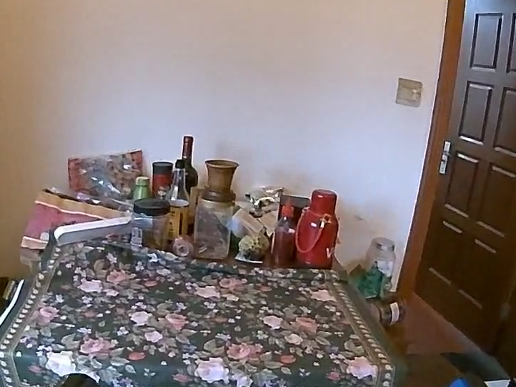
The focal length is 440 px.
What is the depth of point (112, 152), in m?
1.302
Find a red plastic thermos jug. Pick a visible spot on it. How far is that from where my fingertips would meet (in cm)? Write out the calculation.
Where the fingertips would meet: at (272, 373), depth ≈ 13.1 cm
Red plastic thermos jug: at (315, 237), depth ≈ 110.6 cm
Ahead = object depth - fingertip depth = 110.6 - 13.1 = 97.5 cm
Right of the fingertips ≈ 10.7 cm
Down from the fingertips ≈ -8.8 cm
Total distance = sqrt(ahead^2 + right^2 + down^2) = sqrt(97.5^2 + 10.7^2 + (-8.8)^2) = 98.5 cm
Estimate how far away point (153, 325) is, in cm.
82.1
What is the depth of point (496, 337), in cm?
213.9
